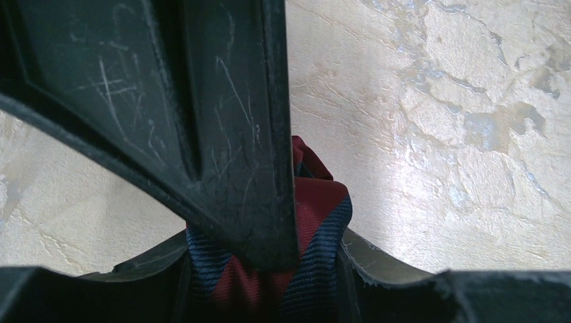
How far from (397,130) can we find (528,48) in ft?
0.351

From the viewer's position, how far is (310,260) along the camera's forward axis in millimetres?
90

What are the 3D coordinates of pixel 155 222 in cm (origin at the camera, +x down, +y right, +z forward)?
(3.2, -7.2, 15.6)

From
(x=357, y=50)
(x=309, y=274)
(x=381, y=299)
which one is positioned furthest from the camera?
(x=357, y=50)

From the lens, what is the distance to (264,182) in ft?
0.231

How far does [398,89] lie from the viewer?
0.582ft

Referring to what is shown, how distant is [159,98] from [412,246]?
13.7cm

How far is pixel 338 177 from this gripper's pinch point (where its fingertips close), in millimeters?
40

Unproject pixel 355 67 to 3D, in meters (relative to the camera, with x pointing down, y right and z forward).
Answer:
(-0.060, 0.042, 0.183)

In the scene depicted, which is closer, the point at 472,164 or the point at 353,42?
the point at 472,164

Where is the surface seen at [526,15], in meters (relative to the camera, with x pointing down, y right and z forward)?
(-0.098, 0.159, 0.193)

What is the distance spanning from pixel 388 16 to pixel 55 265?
0.247 metres

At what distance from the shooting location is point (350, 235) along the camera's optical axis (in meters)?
0.101

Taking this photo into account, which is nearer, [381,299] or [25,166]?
[381,299]

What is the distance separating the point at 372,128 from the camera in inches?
6.68

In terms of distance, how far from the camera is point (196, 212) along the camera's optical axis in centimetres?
7.3

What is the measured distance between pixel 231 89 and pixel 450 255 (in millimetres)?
141

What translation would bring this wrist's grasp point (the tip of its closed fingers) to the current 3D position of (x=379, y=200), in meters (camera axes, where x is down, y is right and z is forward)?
(-0.004, 0.056, 0.008)

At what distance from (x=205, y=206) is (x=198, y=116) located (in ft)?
0.074

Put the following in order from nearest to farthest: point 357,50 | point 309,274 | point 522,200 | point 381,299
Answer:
point 381,299, point 309,274, point 522,200, point 357,50

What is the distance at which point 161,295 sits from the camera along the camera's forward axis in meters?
0.063

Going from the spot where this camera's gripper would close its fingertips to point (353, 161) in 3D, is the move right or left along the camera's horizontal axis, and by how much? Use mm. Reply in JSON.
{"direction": "right", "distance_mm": 43}

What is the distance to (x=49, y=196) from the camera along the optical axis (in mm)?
162

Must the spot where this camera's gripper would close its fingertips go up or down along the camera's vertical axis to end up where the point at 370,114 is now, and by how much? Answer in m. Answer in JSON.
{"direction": "up", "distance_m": 0.053}

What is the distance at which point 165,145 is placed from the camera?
0.219 ft

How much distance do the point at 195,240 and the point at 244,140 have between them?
0.143 ft

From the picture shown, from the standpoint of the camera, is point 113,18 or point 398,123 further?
point 398,123
